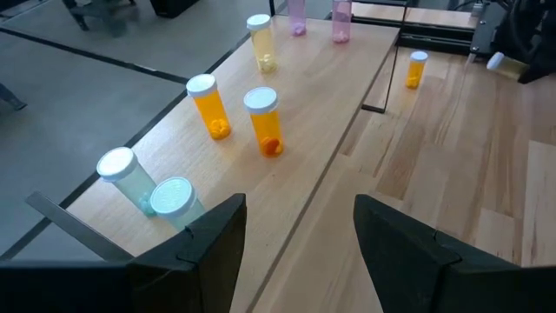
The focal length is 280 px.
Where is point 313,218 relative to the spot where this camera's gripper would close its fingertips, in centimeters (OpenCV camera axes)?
(3.4, 6.0, 26.0)

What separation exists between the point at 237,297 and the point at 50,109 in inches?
103.58

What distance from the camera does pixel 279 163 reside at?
0.251 meters

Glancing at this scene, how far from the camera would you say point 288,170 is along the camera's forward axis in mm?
244

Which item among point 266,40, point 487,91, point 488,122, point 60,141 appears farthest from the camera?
point 60,141

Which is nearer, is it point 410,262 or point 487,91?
point 410,262

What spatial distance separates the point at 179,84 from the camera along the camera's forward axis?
2.107 metres

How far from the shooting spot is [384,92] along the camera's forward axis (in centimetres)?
50.2

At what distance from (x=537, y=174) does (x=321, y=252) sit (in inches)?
11.89

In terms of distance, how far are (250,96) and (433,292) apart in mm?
189

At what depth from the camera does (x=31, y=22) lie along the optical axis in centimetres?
334.8

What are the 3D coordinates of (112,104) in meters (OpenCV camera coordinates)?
(-1.233, -0.397, 2.058)

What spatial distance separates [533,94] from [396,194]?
1.008 feet

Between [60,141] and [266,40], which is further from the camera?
[60,141]

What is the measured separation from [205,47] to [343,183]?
2362 millimetres

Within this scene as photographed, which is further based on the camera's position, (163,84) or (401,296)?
(163,84)

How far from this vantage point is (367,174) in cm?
40.1

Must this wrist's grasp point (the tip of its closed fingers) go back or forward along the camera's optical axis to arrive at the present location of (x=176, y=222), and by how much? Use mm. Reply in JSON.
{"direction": "forward", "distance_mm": 63}

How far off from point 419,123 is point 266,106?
33.0 centimetres

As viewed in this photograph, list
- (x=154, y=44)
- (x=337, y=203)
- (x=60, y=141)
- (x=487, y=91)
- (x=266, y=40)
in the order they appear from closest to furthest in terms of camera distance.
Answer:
(x=266, y=40) → (x=337, y=203) → (x=487, y=91) → (x=60, y=141) → (x=154, y=44)

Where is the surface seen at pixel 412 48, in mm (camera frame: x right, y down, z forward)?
(277, -230, 583)

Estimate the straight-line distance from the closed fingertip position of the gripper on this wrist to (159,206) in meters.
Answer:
0.101

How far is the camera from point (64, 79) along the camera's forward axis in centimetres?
239.8

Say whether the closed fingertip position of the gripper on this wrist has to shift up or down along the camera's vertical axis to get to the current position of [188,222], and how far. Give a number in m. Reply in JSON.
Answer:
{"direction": "down", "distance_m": 0.021}

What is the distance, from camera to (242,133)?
283 mm

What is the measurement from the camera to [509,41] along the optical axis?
50.0 cm

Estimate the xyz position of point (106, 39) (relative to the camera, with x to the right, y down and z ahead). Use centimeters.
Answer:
(-174.1, -119.6, 279.7)
